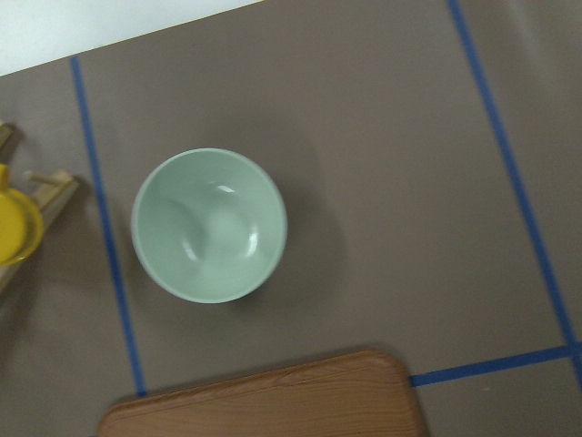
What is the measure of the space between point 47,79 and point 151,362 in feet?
1.112

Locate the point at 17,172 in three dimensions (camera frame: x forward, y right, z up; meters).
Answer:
(0.473, -0.307, 0.054)

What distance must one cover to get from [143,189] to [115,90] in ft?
0.502

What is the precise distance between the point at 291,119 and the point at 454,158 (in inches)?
6.55

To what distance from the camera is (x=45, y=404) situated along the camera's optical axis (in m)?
0.448

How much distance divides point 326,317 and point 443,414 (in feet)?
0.444

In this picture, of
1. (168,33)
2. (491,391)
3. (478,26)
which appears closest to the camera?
(491,391)

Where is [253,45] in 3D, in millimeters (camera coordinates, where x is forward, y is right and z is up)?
(451, -41, 187)

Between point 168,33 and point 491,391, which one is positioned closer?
point 491,391

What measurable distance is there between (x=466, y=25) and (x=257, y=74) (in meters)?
0.216

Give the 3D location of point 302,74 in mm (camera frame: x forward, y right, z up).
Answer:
(440, 11, 153)

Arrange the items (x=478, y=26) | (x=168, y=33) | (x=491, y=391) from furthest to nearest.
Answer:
(x=168, y=33), (x=478, y=26), (x=491, y=391)

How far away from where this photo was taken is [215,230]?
427 mm

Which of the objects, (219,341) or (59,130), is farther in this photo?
(59,130)

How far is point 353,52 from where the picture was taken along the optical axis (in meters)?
0.435

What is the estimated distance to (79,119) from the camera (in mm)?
470

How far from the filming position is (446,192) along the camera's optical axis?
0.407m

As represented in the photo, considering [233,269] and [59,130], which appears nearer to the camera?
[233,269]

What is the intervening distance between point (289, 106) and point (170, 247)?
0.187 m

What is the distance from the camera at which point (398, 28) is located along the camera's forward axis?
43.1 cm

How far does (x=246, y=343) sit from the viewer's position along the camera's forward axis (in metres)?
0.426

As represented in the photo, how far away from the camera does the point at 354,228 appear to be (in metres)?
0.420

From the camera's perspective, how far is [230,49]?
0.454m
